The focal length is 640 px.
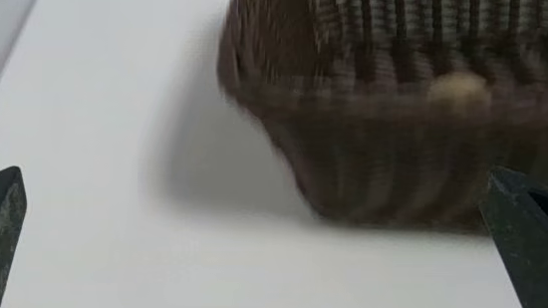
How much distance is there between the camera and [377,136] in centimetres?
25.6

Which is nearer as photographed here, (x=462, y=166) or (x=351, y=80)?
(x=462, y=166)

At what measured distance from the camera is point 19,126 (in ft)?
1.356

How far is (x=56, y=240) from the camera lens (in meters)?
0.351

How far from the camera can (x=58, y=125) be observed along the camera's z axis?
411 mm

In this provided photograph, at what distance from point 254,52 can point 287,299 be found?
4.74 inches

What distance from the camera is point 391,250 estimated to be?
1.075 feet

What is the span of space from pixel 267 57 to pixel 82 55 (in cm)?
18.8

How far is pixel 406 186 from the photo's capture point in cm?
29.2

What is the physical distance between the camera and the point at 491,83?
40.2 centimetres

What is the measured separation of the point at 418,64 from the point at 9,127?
0.879 feet

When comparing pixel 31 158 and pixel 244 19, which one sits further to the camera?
pixel 31 158

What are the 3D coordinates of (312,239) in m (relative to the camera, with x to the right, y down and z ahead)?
(0.019, 0.045, 0.336)

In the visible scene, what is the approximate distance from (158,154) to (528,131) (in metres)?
0.216

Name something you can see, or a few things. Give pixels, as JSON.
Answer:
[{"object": "cylinder", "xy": [456, 89]}]

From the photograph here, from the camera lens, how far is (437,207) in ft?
1.001

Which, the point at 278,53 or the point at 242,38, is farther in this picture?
the point at 278,53

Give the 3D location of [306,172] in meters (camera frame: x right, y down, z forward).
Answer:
(0.014, 0.009, 0.295)
